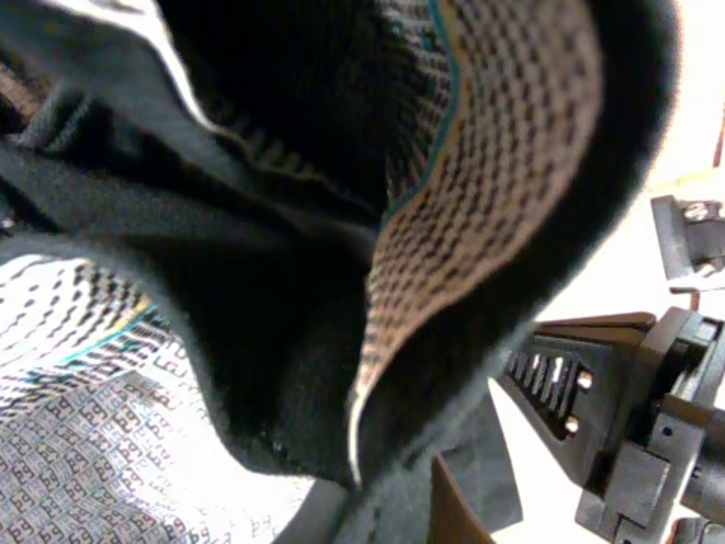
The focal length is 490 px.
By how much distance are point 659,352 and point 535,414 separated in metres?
0.06

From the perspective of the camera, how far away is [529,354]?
0.693 feet

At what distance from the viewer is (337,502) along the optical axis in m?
0.06

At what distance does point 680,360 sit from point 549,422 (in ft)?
0.18

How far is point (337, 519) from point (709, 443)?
0.14 metres

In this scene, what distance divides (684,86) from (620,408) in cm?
18.3

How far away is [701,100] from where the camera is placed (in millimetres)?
251

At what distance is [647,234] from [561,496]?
6.92 inches

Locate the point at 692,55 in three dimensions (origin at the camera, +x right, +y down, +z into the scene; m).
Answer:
(0.171, -0.112, 0.242)

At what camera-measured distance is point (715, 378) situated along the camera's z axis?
151mm

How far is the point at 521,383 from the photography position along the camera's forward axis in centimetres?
21.3

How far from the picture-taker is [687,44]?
239 mm

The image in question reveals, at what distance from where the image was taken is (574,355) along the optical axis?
0.19 meters

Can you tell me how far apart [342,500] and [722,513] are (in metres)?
0.15

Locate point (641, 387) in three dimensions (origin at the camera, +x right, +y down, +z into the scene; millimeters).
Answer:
(97, 40, 164)

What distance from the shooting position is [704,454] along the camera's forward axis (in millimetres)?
147

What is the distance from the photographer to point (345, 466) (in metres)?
0.07

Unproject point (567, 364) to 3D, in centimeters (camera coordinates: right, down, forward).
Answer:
(8.2, 3.7, 19.2)
